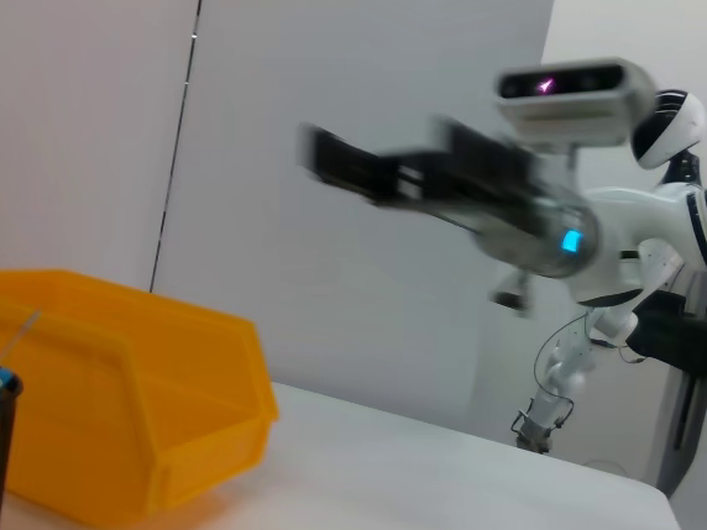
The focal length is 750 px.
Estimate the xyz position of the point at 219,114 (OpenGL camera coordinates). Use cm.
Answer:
(-16.0, 18.0, -89.9)

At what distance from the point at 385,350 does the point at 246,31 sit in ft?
1.34

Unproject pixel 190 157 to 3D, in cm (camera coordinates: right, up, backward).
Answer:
(-19.5, 12.9, -90.7)

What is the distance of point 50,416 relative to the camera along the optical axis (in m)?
0.45

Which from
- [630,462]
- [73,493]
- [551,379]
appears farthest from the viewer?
[630,462]

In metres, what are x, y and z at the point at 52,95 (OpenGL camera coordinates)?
(-0.263, 0.148, -0.665)

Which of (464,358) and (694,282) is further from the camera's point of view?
(694,282)

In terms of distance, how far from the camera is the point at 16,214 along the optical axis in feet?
2.15

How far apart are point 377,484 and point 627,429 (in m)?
2.09

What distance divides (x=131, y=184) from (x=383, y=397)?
0.37 metres

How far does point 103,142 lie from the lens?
760 millimetres

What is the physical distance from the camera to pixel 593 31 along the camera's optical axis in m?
2.47

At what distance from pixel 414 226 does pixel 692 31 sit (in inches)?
77.67

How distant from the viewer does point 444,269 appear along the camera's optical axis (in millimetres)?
860

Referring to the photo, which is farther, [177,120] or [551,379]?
[551,379]

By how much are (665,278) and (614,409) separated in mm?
765

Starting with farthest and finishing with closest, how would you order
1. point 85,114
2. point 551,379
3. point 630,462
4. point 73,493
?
1. point 630,462
2. point 551,379
3. point 85,114
4. point 73,493

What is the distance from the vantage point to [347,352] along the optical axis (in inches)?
34.60

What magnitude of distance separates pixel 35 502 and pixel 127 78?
0.46 meters

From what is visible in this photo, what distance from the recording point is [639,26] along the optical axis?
2442mm

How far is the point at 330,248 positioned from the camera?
0.88 meters

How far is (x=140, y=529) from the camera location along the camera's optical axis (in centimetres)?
46.0

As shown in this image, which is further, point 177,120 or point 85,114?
point 177,120
